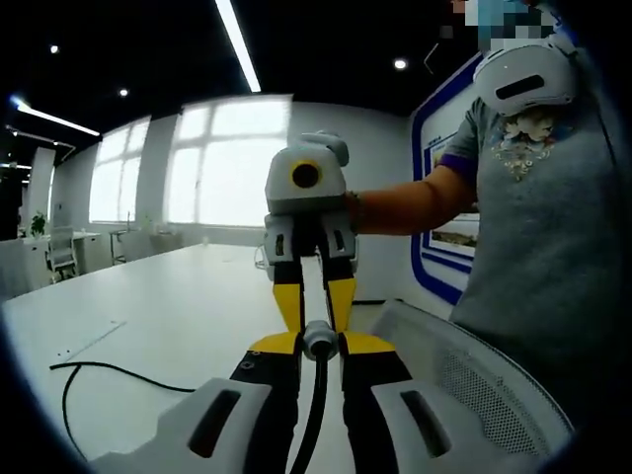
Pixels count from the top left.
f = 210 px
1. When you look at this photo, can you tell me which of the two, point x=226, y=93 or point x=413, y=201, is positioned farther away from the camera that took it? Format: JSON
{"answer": "point x=226, y=93"}
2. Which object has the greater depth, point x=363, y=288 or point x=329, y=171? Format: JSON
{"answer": "point x=363, y=288"}
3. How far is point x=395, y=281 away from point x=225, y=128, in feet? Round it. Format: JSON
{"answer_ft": 10}
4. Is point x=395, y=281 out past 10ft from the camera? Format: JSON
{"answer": false}
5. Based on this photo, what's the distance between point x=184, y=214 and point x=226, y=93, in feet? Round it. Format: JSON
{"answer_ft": 6}
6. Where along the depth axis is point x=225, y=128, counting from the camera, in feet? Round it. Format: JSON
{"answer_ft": 8}
